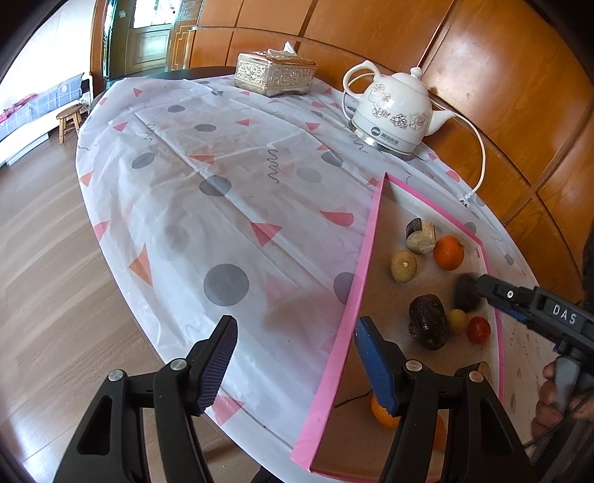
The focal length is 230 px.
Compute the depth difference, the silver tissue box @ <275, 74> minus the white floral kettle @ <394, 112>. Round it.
5cm
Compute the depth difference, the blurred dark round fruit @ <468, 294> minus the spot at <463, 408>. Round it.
13cm
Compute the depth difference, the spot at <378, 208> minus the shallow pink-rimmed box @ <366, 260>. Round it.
4cm
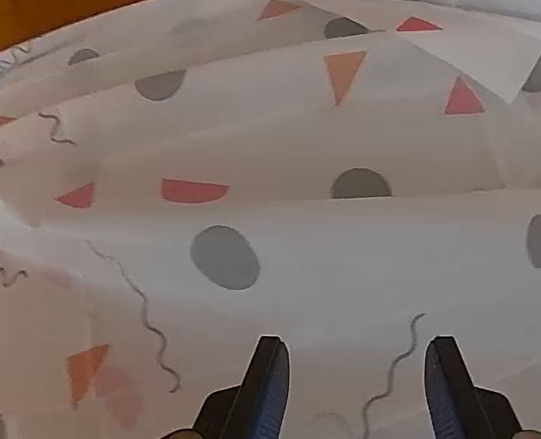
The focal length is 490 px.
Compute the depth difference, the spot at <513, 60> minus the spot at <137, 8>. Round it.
-9cm
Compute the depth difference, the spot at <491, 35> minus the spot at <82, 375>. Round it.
4cm
